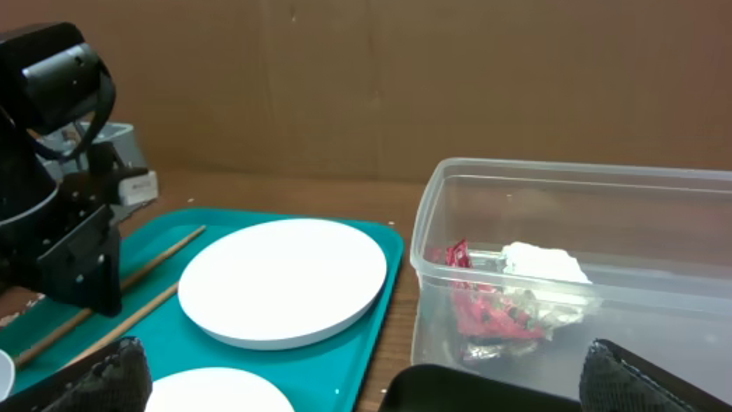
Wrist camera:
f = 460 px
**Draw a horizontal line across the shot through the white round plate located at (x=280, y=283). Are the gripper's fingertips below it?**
yes

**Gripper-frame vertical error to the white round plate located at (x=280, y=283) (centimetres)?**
down: 17.6 cm

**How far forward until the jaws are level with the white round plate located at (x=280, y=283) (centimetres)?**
approximately 27.5 cm

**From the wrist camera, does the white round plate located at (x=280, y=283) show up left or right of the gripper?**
left

